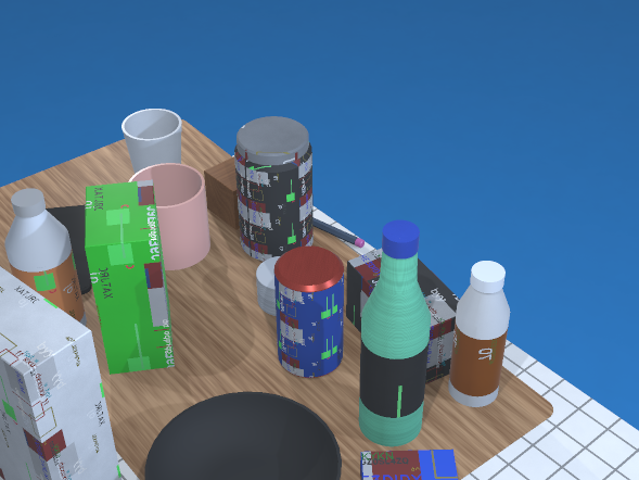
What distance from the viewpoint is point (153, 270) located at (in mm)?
946

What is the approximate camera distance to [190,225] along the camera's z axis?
1118 mm

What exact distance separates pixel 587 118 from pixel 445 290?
1990 millimetres

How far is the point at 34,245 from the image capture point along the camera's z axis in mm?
979

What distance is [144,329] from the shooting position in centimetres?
99.0

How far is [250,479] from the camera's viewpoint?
912 mm

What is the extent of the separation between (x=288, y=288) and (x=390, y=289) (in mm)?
132

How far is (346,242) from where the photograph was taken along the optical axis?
1.182m

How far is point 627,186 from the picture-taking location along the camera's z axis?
259.6 cm

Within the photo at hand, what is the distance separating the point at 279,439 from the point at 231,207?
0.337 m

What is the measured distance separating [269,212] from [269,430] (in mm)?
259

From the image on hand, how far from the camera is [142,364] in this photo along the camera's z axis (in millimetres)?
1018

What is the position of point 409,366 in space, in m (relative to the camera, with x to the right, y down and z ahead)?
(0.078, 0.110, 0.882)

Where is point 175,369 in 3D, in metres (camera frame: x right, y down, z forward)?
(-0.145, 0.130, 1.025)

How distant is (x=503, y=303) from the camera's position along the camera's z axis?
36.16 inches

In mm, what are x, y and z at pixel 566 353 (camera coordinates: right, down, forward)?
(518, 238, 2131)

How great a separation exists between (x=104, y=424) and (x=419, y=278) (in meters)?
0.342
